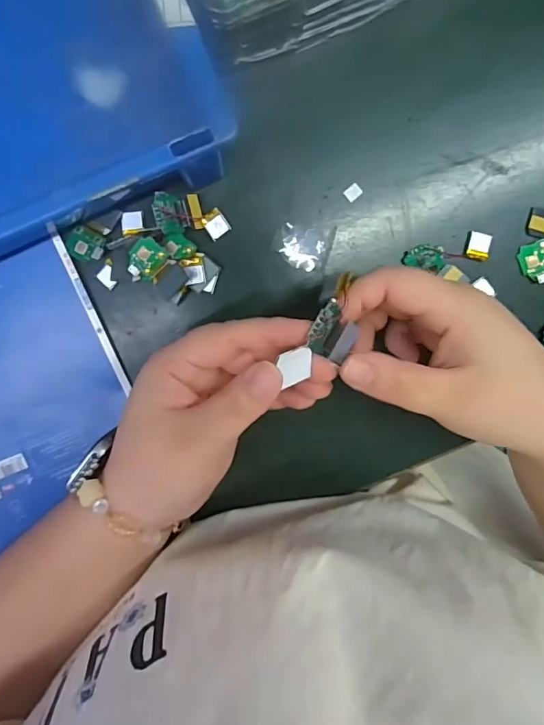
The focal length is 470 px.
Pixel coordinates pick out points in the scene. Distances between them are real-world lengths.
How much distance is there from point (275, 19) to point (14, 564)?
338 mm

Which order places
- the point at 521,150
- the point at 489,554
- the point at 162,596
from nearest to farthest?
the point at 162,596
the point at 489,554
the point at 521,150

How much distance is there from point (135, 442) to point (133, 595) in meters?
0.075

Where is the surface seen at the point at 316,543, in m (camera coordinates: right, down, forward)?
(0.021, 0.087, 0.256)

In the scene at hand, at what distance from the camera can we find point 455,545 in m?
0.271

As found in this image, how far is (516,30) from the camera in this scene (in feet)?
0.909

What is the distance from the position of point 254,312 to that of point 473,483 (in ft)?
0.709

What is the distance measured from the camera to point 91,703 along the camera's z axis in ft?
0.678

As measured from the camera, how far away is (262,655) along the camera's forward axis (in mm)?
206

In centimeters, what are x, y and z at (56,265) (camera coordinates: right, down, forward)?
(-13.5, -6.3, 28.2)

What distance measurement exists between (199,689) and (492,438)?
16.1cm

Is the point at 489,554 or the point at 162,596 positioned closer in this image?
the point at 162,596

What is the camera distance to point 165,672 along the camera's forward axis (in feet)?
0.666

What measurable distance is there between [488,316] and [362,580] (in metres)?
0.134

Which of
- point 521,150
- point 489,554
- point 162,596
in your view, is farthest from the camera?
point 521,150

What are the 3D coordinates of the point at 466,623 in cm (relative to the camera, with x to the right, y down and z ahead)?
(7.8, 10.3, 21.5)

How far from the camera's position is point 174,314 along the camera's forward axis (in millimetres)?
292

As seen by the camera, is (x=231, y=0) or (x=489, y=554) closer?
(x=231, y=0)

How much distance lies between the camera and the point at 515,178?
0.967ft

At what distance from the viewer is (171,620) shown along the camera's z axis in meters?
0.224

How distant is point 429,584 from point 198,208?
0.756ft

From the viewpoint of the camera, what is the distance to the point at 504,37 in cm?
27.8

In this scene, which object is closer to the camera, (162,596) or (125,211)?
(162,596)
